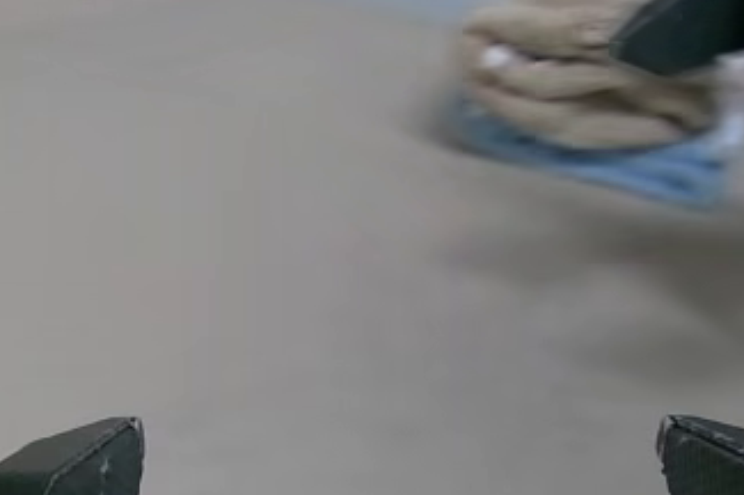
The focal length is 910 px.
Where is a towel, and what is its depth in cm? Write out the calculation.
Pixel: (685, 173)
Edges: (464, 146), (731, 159)
Size in the image = sqrt((731 - 464)^2 + (159 - 146)^2) = 267 px
Real size ≈ 14.3 cm
Distance = focal length * real size / size in the image = 910 * 14.3 / 267 = 48.7 cm
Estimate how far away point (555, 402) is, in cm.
29.1
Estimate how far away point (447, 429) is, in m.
0.27
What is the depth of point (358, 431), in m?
0.27
